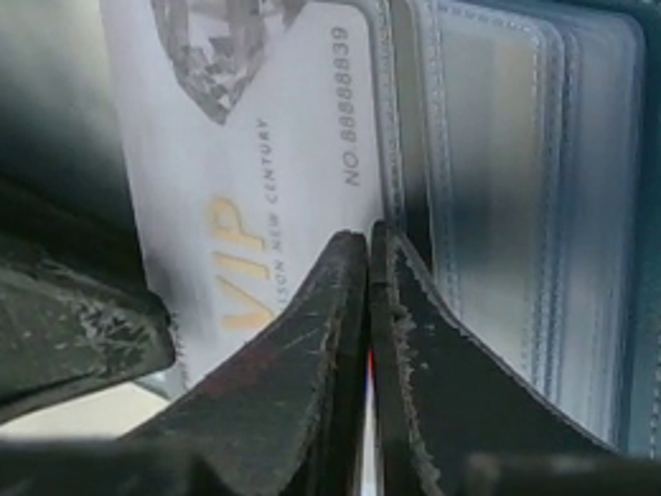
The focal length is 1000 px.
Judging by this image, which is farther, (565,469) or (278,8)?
(278,8)

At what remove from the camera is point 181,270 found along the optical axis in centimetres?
18.2

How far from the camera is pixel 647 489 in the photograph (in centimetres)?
3.4

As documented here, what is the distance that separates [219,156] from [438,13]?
0.05 meters

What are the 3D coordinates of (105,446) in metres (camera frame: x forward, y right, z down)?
(0.036, -0.008, 0.007)

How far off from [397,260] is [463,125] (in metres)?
0.02

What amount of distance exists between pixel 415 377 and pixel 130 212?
10.9cm

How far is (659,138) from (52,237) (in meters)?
0.11

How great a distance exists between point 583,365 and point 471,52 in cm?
4.7

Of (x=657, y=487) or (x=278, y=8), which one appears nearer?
(x=657, y=487)

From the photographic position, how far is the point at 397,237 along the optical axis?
0.14 m

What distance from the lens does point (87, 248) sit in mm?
188

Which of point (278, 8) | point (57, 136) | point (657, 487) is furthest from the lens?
point (57, 136)

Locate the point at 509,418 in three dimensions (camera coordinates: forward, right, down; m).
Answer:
(0.082, 0.015, 0.014)

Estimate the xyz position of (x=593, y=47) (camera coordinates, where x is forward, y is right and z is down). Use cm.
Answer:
(11.9, 3.2, -2.5)

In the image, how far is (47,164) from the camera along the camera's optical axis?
0.645ft

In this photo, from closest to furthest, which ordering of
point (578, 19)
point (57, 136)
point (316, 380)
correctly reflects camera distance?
point (316, 380), point (578, 19), point (57, 136)

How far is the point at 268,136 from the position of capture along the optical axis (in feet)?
0.51

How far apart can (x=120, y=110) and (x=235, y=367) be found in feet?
0.28

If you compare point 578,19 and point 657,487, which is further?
point 578,19

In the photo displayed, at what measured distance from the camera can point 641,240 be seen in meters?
0.13

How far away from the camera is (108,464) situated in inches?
1.39

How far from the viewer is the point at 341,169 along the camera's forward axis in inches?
5.89
